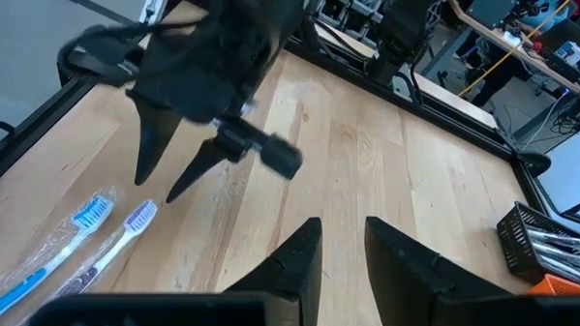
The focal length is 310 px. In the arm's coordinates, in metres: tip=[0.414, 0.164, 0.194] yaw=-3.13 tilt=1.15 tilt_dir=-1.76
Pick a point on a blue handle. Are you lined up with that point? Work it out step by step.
Blue handle: at (10, 299)
Going straight down, the gripper lands: below the picture
Gap right in the picture ≈ -0.145 m
Gap up in the picture ≈ 0.017 m
Picture right, in the arm's axes = (cos(yaw), sin(yaw)) = (cos(-3.13), sin(-3.13)) = (-1.000, -0.012)
Picture up, in the arm's axes = (-sin(yaw), cos(yaw)) = (0.012, -1.000)
Move = gap right × picture right + gap up × picture up = -0.145 × (-1.000, -0.012) + 0.017 × (0.012, -1.000) = (0.145, -0.015) m
New position = tip + move = (0.414, 0.164) + (0.145, -0.015) = (0.559, 0.149) m
Distance to move = √(0.145² + (-0.015)²) = 0.146 m
Lined up (within 0.02 m)? 0.146 ≥ 0.02, so no
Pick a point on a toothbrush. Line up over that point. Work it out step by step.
Toothbrush: at (89, 219)
Going straight down, the gripper lands: below the picture
Gap right in the picture ≈ -0.126 m
Gap up in the picture ≈ 0.078 m
Picture right, in the arm's axes = (cos(yaw), sin(yaw)) = (cos(-3.13), sin(-3.13)) = (-1.000, -0.012)
Picture up, in the arm's axes = (-sin(yaw), cos(yaw)) = (0.012, -1.000)
Move = gap right × picture right + gap up × picture up = -0.126 × (-1.000, -0.012) + 0.078 × (0.012, -1.000) = (0.127, -0.076) m
New position = tip + move = (0.414, 0.164) + (0.127, -0.076) = (0.541, 0.088) m
Distance to move = √(0.127² + (-0.076)²) = 0.148 m
Lined up before the move (within 0.02 m)? 0.148 ≥ 0.02, so no
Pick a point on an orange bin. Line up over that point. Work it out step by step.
Orange bin: at (554, 285)
Going straight down, the gripper lands: below the picture
Gap right in the picture ≈ 0.393 m
Gap up in the picture ≈ 0.105 m
Picture right, in the arm's axes = (cos(yaw), sin(yaw)) = (cos(-3.13), sin(-3.13)) = (-1.000, -0.012)
Picture up, in the arm's axes = (-sin(yaw), cos(yaw)) = (0.012, -1.000)
Move = gap right × picture right + gap up × picture up = 0.393 × (-1.000, -0.012) + 0.105 × (0.012, -1.000) = (-0.392, -0.110) m
New position = tip + move = (0.414, 0.164) + (-0.392, -0.110) = (0.022, 0.054) m
Distance to move = √((-0.392)² + (-0.110)²) = 0.407 m
Lined up before the move (within 0.02 m)? 0.407 ≥ 0.02, so no
